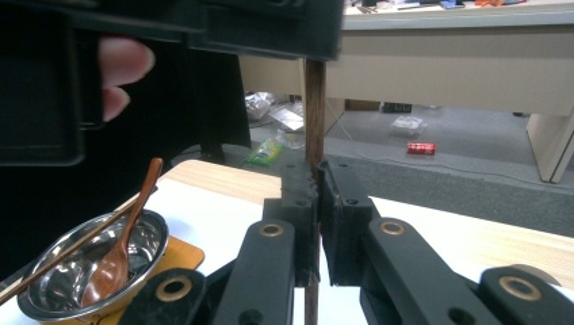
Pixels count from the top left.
The distance from the camera to the steel bowl at (87, 270) is 0.33 m.
Comparing how far the single brown chopstick at (314, 113) and the spot at pixel (368, 30) are from the camera, the nearer is the single brown chopstick at (314, 113).
The distance between the lens and the spot at pixel (385, 163) is 1.63 m.
In this image, the depth of the spot at pixel (413, 96) is roughly 1.44 m.
